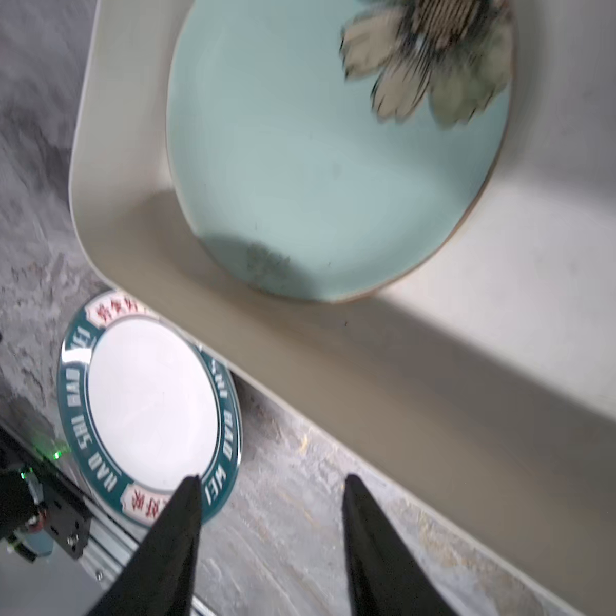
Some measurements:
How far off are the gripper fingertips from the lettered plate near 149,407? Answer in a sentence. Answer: The gap from the gripper tips to the lettered plate near 149,407 is around 21.0 cm.
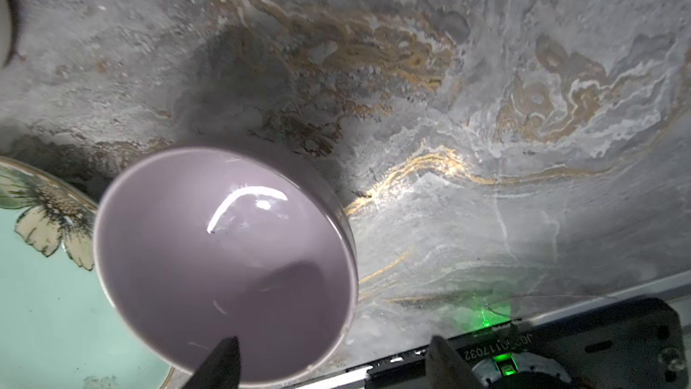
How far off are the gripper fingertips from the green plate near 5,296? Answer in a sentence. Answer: The gap from the gripper tips to the green plate is around 28.9 cm.
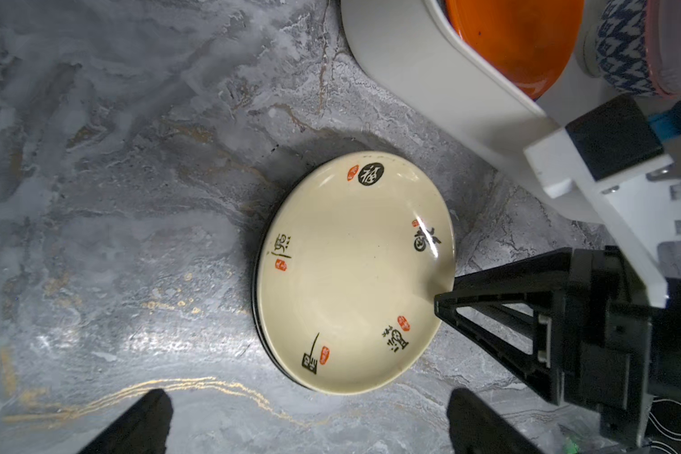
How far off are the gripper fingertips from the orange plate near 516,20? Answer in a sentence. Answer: The gap from the gripper tips to the orange plate near 516,20 is around 26.4 cm.
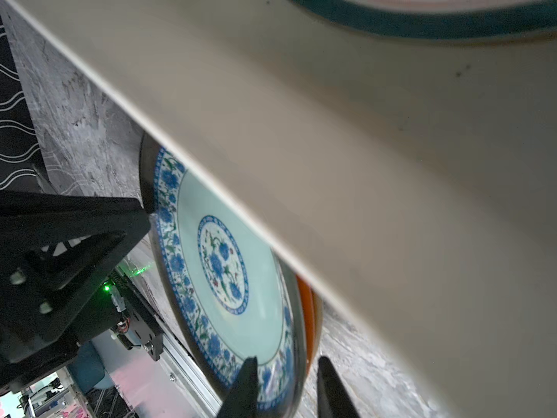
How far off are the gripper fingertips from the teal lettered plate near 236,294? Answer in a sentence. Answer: The gap from the gripper tips to the teal lettered plate near 236,294 is around 5.8 cm.
